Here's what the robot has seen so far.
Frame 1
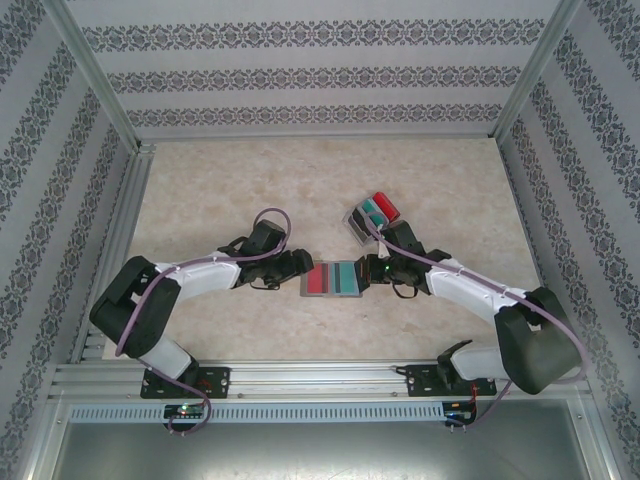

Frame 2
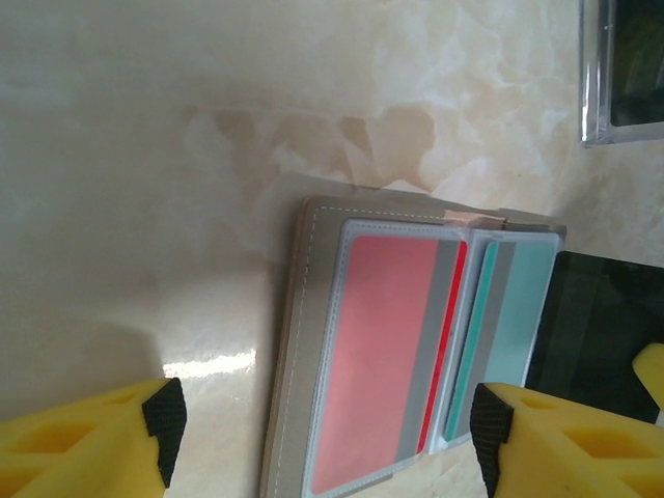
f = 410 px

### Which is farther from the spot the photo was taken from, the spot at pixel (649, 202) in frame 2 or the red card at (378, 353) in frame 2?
the spot at pixel (649, 202) in frame 2

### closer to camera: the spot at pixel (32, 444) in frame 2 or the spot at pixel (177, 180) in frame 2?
the spot at pixel (32, 444) in frame 2

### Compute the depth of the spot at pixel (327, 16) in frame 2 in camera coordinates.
approximately 104 mm

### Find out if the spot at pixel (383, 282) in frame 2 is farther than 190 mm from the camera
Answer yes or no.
no

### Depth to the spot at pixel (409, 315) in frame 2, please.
approximately 137 mm

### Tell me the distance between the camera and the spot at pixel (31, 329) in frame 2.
approximately 81 mm

